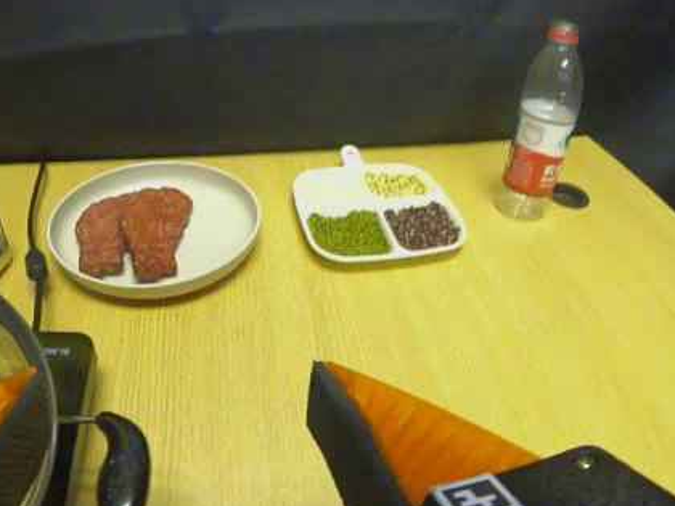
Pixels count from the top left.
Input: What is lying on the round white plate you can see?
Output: Two reddish-brown pieces that look like meat are on the round plate.
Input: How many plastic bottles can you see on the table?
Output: There is one plastic bottle on the table.
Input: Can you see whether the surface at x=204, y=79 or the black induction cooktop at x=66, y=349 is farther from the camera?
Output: surface at x=204, y=79
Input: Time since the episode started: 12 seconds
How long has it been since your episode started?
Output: It has been 12 seconds since the episode started.
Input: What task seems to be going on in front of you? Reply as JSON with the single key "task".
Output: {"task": "preparing or cooking food"}
